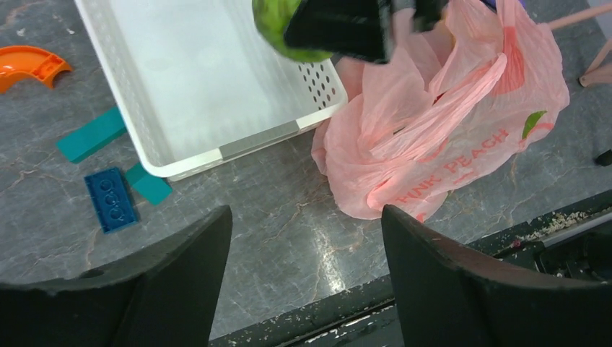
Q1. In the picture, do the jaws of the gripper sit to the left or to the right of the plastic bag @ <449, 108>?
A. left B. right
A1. A. left

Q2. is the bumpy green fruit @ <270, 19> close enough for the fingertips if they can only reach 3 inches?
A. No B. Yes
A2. A. No

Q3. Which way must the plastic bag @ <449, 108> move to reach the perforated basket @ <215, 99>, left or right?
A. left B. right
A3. A. left

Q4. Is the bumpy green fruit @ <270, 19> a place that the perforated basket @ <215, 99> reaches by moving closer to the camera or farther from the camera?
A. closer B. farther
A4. A. closer

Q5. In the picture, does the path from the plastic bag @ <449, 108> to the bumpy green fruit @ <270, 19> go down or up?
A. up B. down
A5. A. up

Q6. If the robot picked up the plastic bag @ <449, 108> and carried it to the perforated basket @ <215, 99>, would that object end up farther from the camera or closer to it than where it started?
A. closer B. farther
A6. B. farther

